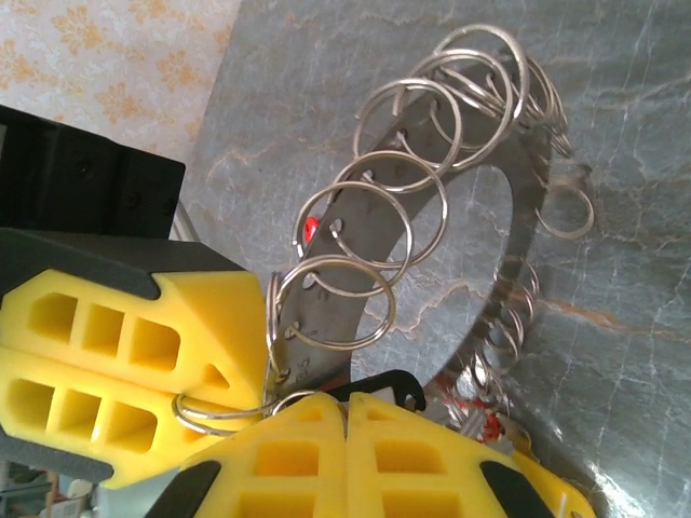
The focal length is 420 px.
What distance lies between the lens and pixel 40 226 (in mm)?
118

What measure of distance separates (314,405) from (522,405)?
0.13 metres

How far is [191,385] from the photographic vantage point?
0.09 metres

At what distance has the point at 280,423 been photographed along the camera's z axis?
0.248 ft

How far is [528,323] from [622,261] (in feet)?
0.15

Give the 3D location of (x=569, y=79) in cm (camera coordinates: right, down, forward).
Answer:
(9.8, -7.9, 18.6)

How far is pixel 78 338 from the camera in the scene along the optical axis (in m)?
0.09

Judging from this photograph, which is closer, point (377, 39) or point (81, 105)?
point (377, 39)

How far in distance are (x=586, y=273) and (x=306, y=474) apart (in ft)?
0.47

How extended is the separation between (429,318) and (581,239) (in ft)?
0.28

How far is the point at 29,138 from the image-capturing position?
4.48 inches

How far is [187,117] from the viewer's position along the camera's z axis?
650mm

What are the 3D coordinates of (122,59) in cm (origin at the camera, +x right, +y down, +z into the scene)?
(-31.1, -26.8, 57.3)

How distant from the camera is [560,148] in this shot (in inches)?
7.00

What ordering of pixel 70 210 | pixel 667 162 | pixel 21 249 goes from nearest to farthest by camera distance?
pixel 21 249
pixel 70 210
pixel 667 162

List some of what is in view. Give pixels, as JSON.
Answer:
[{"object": "keyring", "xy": [368, 200]}]

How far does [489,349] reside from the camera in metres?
0.20

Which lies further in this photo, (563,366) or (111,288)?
(563,366)
